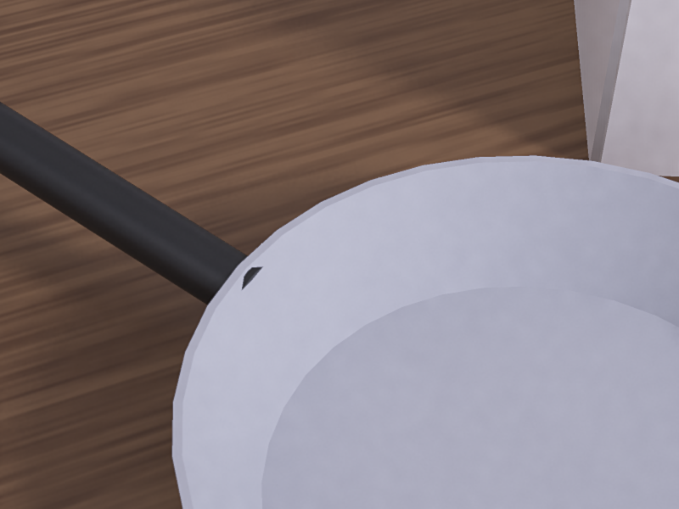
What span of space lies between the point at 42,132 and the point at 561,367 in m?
0.201

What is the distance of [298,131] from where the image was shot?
651 millimetres

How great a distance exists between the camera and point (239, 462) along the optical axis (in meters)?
0.514

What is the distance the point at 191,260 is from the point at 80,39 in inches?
7.53

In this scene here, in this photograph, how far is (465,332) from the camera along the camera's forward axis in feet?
1.874

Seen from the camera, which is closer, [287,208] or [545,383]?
[545,383]

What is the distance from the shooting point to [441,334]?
57.0cm

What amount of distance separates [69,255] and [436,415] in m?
0.156

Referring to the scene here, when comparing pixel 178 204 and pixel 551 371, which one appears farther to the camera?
pixel 178 204

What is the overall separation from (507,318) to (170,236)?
128 millimetres

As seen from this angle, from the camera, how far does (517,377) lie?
0.557 metres

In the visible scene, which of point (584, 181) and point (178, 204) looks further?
point (178, 204)

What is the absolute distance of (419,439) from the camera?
537 millimetres

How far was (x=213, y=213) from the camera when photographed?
0.617 metres

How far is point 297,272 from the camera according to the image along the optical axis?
21.71 inches

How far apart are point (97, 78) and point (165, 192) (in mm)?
77

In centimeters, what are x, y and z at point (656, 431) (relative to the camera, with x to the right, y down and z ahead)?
(10.8, 6.1, 54.2)

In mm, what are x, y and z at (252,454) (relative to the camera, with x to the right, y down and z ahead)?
(-29, 66, 523)

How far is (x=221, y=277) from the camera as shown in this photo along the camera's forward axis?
534mm

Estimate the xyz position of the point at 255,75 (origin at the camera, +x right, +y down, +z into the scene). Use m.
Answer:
(-0.036, -0.076, 0.675)

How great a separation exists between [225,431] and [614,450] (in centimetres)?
13.2
